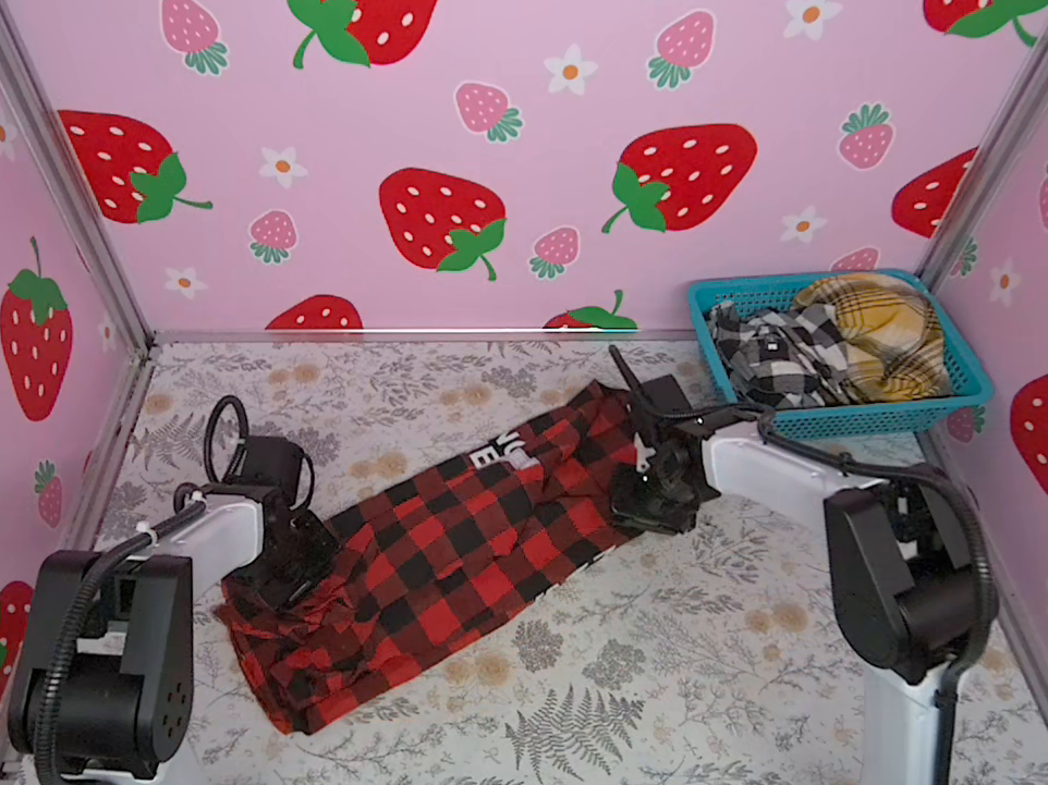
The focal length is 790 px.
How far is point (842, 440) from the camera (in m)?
1.103
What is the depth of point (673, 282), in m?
1.205
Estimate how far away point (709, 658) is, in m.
0.909
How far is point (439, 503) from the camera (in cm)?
101.5
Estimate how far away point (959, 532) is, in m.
0.564
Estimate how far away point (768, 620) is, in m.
0.938
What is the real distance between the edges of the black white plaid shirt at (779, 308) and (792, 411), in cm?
18.0
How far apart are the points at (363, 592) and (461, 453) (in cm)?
25.0
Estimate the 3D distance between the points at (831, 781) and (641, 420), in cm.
42.3
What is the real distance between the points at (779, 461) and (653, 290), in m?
0.589
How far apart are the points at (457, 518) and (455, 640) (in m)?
0.153
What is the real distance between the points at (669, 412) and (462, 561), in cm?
30.9
